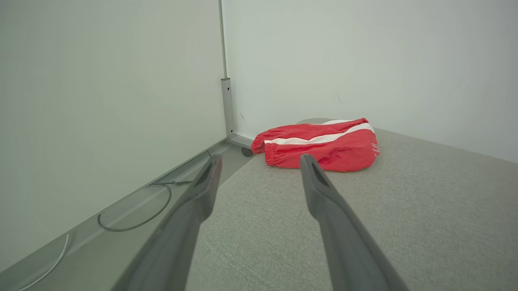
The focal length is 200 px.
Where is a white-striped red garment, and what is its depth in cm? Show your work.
Location: (338, 142)
Edge pixels: (252, 151), (377, 143)
Span in the image = √((377 − 252)² + (151 − 143)²) = 125 px
True span ≈ 24.6 cm
Distance = focal length × true span ÷ span in the image = 200 × 24.6 ÷ 125 = 39.4 cm
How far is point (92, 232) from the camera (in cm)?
64.1
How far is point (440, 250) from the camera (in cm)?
22.0
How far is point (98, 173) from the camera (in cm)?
59.4
